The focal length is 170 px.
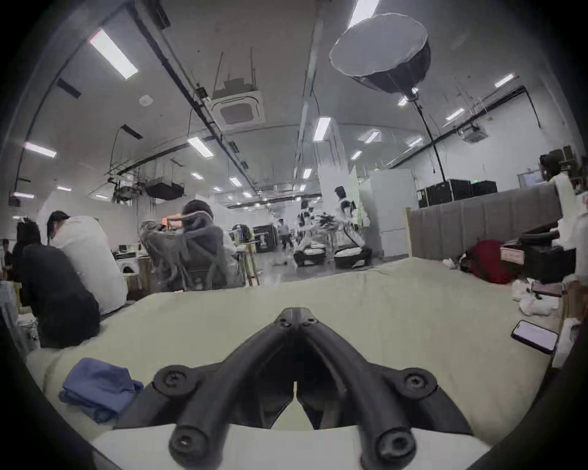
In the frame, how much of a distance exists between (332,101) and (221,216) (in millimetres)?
6311

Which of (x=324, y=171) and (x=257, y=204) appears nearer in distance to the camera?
(x=324, y=171)

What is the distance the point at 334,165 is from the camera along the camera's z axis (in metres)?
6.040

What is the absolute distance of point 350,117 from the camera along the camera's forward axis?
559.2cm

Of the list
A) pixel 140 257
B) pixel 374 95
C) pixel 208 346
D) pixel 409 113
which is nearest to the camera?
pixel 208 346

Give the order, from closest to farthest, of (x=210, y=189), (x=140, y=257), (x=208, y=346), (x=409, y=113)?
(x=208, y=346) → (x=140, y=257) → (x=409, y=113) → (x=210, y=189)

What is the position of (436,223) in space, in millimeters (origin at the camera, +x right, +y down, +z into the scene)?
(874, -76, 838)

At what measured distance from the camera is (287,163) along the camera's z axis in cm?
787.9

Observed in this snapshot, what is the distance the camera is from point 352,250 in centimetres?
307.7

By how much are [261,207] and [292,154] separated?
2.782 m

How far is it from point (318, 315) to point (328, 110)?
666.6 centimetres

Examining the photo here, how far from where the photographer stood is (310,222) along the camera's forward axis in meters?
3.921

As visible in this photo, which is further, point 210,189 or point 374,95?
point 210,189

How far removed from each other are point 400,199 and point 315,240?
2.257 m

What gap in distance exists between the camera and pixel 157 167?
18.054 ft

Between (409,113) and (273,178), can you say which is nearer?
(409,113)

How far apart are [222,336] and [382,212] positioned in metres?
3.294

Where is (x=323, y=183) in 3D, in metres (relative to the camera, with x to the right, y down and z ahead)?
(1.066, -1.920, 6.140)

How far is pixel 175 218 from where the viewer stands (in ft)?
3.146

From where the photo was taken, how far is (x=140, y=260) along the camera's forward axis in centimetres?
183.6

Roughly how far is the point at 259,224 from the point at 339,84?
20.612 ft

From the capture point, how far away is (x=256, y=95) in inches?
93.38

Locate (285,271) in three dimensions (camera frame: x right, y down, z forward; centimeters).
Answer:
(-18.3, 78.4, 370.0)
